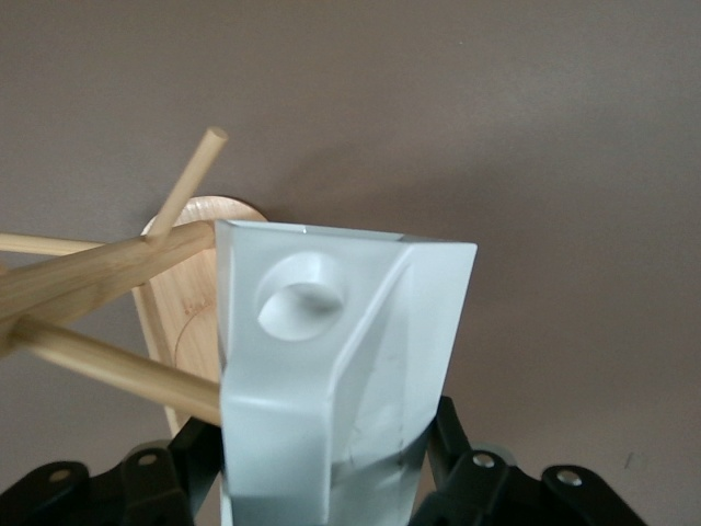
Q1. How much depth separates the cup located at (328,384) from point (291,134)?
[a] 261 millimetres [b] 147 millimetres [c] 462 millimetres
A1. [a]

Q2. Can you measure point (387,55) to the cup located at (328,384)?
[a] 154 millimetres [b] 34 millimetres [c] 72 millimetres [d] 330 millimetres
A2. [d]

Q3. Tell me which of point (111,198) and point (157,379) is more distant from the lens.
[a] point (157,379) [b] point (111,198)
A3. [b]

